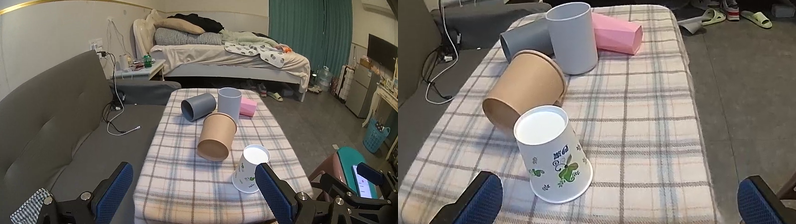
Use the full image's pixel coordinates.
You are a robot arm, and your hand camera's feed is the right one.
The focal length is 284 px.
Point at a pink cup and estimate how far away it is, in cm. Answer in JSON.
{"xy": [617, 32], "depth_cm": 46.8}
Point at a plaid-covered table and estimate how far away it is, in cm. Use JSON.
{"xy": [649, 143], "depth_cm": 32.8}
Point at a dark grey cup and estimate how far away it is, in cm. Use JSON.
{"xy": [525, 42], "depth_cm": 46.4}
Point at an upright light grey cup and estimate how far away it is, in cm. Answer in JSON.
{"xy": [573, 42], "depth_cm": 41.8}
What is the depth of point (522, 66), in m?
0.345
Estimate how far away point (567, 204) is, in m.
0.272
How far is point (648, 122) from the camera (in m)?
0.356
